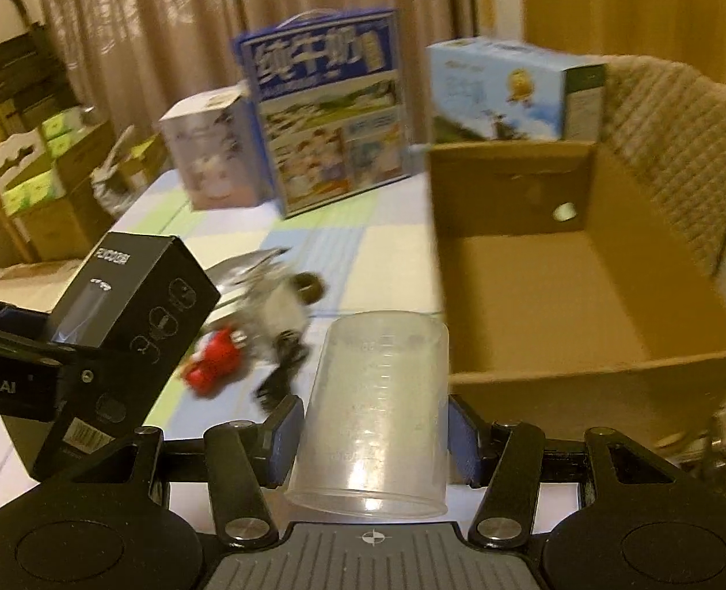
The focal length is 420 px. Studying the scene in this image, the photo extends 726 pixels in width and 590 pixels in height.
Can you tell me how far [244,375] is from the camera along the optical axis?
1.402 feet

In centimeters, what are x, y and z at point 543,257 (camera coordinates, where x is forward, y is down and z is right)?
(50.0, -4.8, 22.2)

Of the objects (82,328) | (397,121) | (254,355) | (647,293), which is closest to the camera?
(82,328)

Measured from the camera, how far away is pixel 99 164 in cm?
127.8

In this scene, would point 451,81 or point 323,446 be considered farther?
point 451,81

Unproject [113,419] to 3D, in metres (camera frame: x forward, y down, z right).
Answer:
(0.161, 0.054, -0.109)

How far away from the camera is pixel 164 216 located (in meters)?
0.727

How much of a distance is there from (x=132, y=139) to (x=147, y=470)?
1518mm

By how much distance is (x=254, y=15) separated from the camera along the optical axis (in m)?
1.333

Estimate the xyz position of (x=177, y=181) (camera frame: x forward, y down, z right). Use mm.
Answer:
(843, -243, -398)

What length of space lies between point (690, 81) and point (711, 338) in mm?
639

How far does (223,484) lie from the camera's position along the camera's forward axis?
6.9 centimetres

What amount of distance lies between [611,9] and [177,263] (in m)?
0.812

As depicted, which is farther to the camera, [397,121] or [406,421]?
[397,121]

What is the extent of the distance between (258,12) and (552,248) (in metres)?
1.439

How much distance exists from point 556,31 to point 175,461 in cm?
82.2

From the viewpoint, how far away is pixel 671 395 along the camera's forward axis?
0.724 ft

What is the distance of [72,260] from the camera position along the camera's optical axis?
1.237 meters

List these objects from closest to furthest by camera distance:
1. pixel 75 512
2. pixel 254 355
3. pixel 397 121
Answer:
pixel 75 512 < pixel 254 355 < pixel 397 121

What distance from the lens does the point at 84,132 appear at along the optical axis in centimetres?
127.3

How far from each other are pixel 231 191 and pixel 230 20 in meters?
1.122

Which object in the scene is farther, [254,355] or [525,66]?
[525,66]

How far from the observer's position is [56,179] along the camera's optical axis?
1.059m
